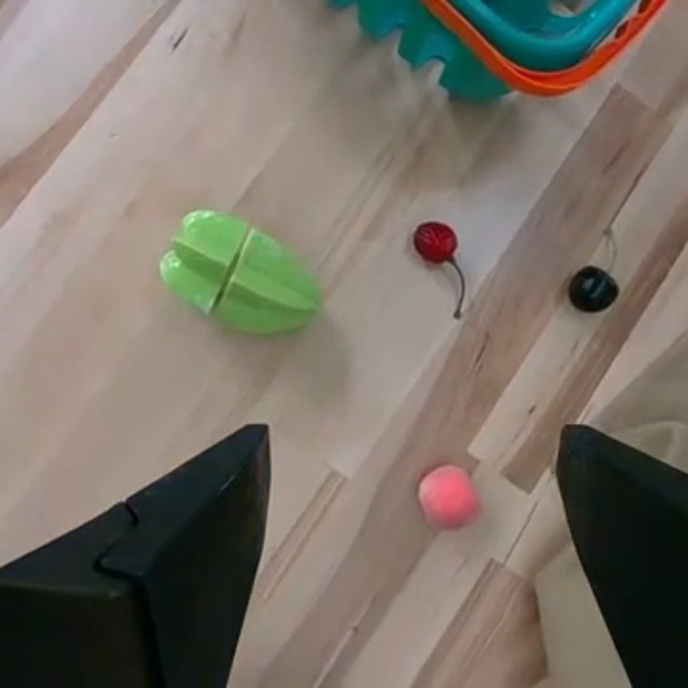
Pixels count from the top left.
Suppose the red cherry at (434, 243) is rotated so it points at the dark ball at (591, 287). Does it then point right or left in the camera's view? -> right
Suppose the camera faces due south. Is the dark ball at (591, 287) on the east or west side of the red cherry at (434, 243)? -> west
